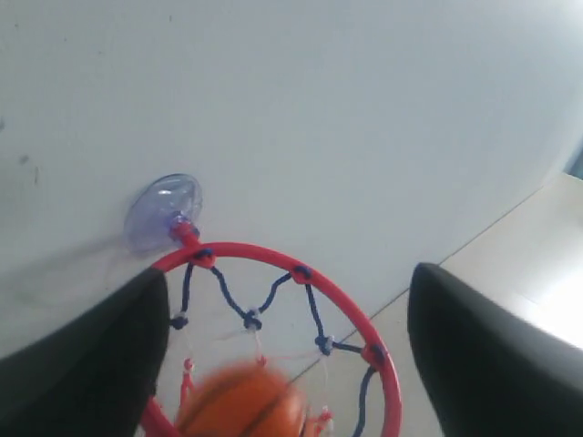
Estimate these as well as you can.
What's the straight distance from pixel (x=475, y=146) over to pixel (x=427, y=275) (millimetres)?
490
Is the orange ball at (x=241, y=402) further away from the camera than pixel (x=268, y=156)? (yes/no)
no
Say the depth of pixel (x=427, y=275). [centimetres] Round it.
11
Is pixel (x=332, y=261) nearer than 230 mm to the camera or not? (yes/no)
no
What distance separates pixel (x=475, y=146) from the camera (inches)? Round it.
22
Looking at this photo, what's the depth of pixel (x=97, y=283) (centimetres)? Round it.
18
